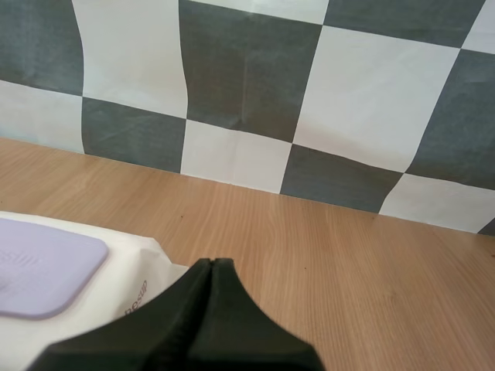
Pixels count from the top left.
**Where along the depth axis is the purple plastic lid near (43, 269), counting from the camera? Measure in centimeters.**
Measured from the camera, the purple plastic lid near (43, 269) is 18 centimeters away.

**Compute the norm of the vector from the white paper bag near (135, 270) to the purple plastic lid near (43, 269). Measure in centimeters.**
The distance separating the white paper bag near (135, 270) and the purple plastic lid near (43, 269) is roughly 5 centimeters.

